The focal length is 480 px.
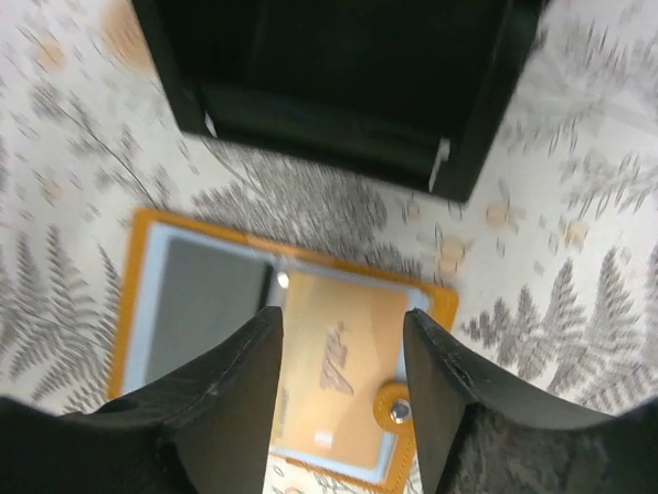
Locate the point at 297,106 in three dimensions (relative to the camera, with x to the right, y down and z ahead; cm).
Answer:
(-1.1, -5.0, 17.1)

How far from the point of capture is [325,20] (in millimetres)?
211

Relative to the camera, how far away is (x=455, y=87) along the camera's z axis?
200mm

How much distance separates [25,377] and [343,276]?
0.189 m

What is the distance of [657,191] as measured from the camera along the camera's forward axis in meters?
0.189

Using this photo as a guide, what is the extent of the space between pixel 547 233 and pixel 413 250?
0.057m

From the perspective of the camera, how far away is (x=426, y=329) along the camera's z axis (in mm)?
117

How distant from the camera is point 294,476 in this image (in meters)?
0.236

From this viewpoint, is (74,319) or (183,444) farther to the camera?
(74,319)

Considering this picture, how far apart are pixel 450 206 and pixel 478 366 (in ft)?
0.401

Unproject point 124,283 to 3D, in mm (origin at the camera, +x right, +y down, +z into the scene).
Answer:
(-103, 19, 244)

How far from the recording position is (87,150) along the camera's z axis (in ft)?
0.794

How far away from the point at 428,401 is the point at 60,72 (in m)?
0.240

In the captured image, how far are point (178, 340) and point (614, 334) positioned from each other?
202mm

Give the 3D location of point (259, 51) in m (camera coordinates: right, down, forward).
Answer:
(-0.031, -0.088, 0.218)

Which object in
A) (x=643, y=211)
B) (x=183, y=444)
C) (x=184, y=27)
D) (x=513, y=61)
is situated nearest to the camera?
(x=183, y=444)

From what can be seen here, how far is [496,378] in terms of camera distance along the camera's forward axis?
3.46 inches

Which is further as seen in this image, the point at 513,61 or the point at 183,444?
the point at 513,61

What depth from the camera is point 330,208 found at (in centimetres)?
21.9

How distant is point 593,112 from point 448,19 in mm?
71

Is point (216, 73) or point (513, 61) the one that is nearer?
point (513, 61)

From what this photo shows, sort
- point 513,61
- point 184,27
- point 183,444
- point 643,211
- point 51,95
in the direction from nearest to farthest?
point 183,444
point 513,61
point 184,27
point 643,211
point 51,95

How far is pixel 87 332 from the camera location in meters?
0.253
